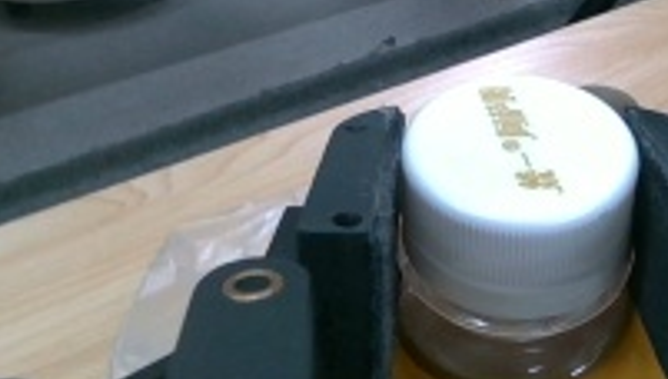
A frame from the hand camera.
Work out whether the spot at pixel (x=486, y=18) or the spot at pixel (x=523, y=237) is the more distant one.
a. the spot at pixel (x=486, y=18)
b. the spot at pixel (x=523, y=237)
a
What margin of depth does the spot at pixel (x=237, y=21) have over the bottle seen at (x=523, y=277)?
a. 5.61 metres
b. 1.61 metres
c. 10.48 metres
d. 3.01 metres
b
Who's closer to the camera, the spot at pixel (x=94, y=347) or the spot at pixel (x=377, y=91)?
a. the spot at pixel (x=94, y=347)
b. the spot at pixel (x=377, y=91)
a
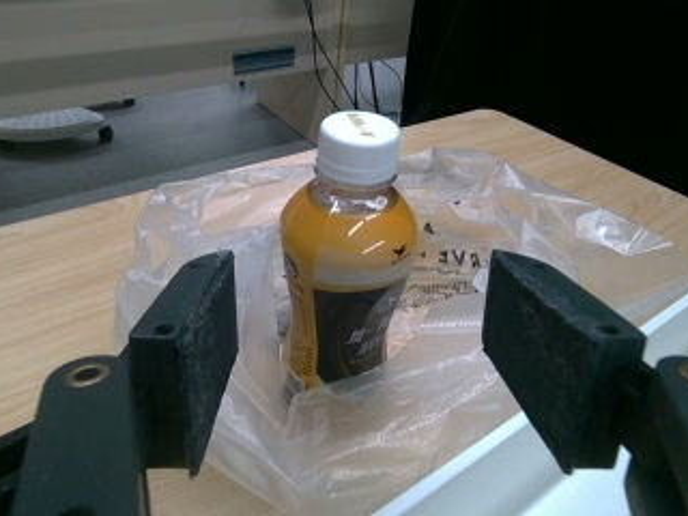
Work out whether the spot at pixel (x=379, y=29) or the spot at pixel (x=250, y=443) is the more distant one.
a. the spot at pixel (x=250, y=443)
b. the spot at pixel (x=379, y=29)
b
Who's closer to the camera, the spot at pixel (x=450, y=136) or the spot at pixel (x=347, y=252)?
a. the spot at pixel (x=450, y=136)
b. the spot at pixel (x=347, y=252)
b
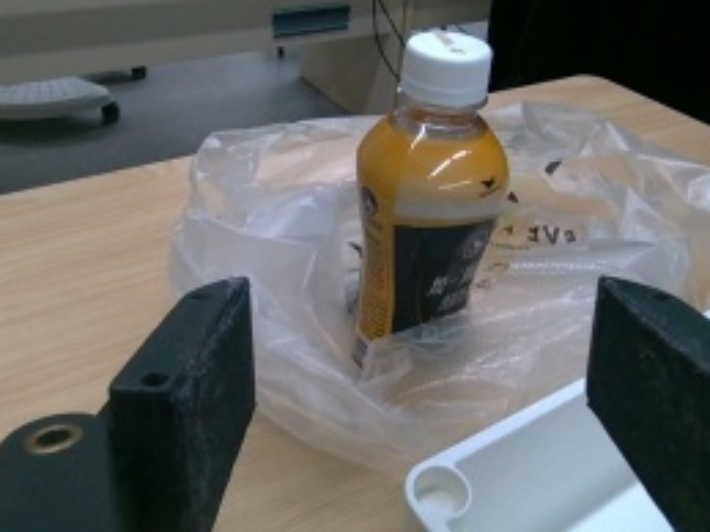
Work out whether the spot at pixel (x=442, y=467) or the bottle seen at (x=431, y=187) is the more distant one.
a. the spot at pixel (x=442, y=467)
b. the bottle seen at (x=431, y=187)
b
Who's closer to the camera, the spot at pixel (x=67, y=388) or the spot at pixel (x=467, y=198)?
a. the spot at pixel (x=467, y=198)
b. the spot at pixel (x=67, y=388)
a
